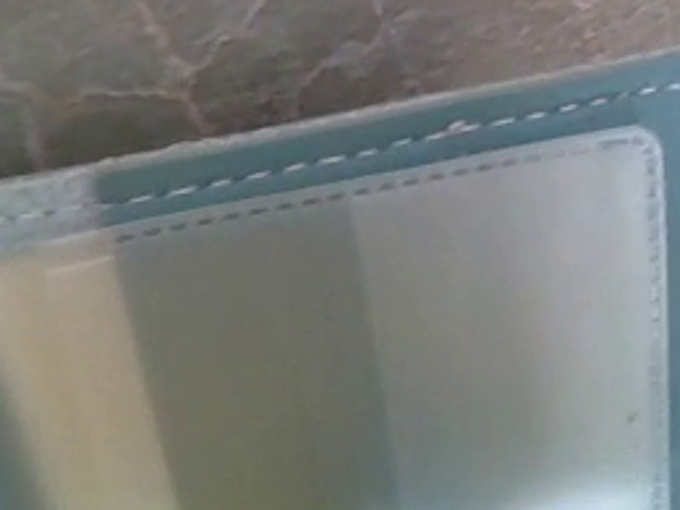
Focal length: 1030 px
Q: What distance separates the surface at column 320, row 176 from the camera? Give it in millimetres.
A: 88
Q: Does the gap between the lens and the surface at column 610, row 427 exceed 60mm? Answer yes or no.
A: yes
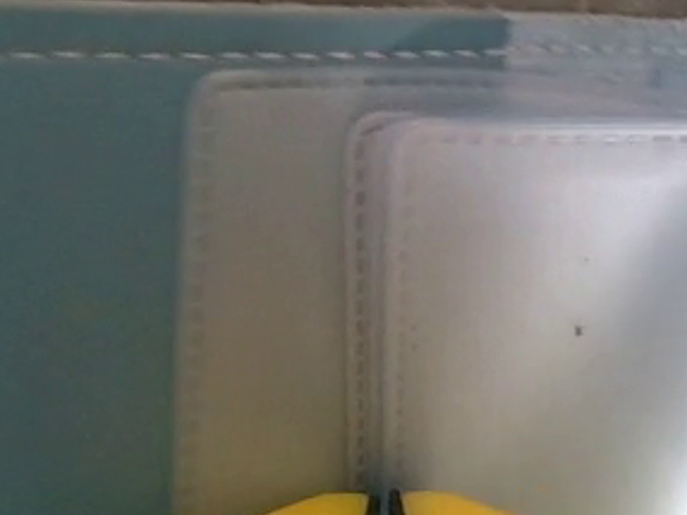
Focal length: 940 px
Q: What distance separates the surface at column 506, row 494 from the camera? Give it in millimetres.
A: 98
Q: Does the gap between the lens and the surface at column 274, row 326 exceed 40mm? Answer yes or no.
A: yes
